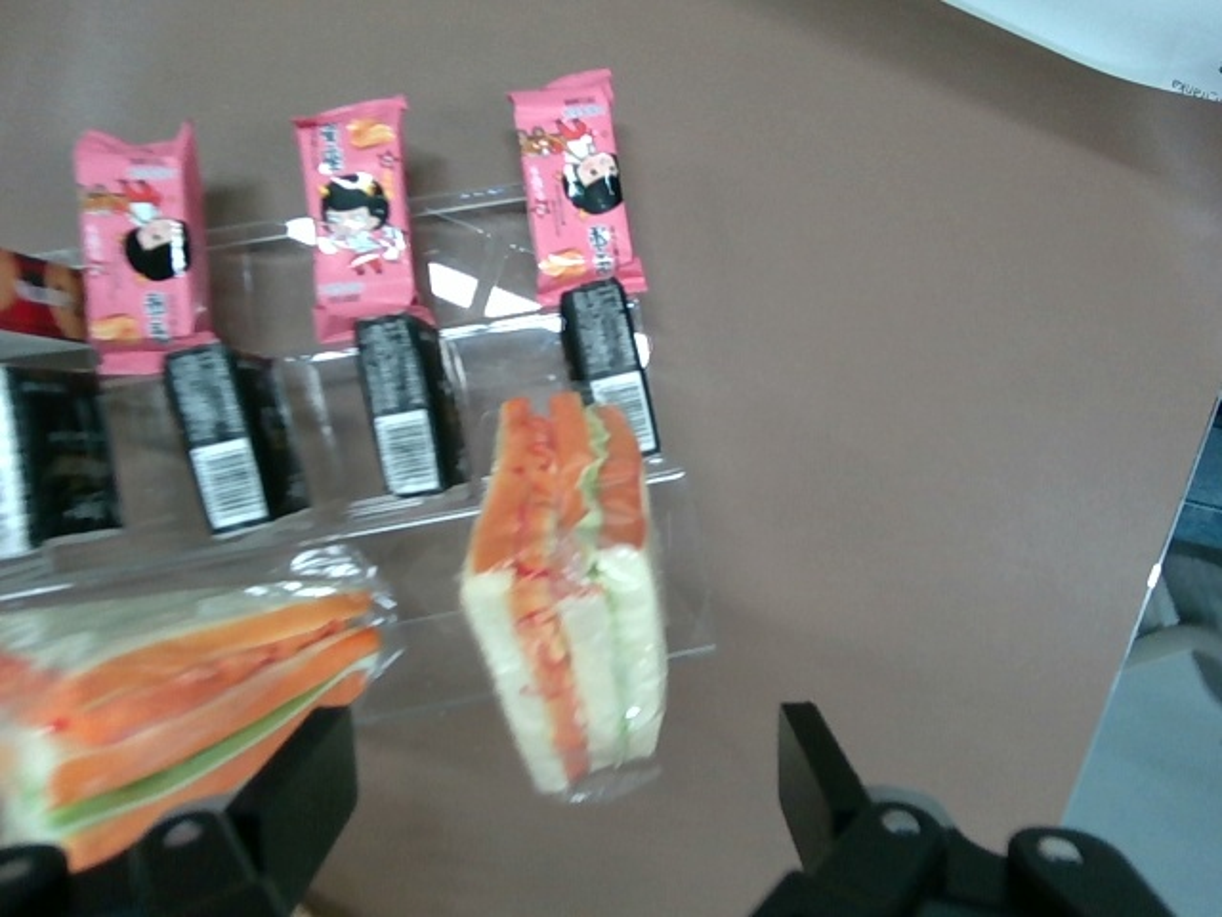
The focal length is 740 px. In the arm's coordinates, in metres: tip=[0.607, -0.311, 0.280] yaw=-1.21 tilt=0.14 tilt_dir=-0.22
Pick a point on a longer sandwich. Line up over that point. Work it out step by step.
Longer sandwich: at (562, 606)
Going straight down, the gripper lands at: (572, 649)
Gap right in the image ≈ -0.002 m
Gap up in the image ≈ 0.015 m
Image right, in the arm's axes = (cos(yaw), sin(yaw)) = (cos(-1.21), sin(-1.21)) = (0.353, -0.936)
Image up, in the arm's axes = (-sin(yaw), cos(yaw)) = (0.936, 0.353)
Move = gap right * image right + gap up * image up = -0.002 * (0.353, -0.936) + 0.015 * (0.936, 0.353) = (0.013, 0.007) m
New position = tip + move = (0.607, -0.311) + (0.013, 0.007) = (0.620, -0.304) m
Length of the move = sqrt(0.013^2 + 0.007^2) = 0.015 m
Lined up before moving (within 0.02 m)? 0.015 < 0.02, so yes
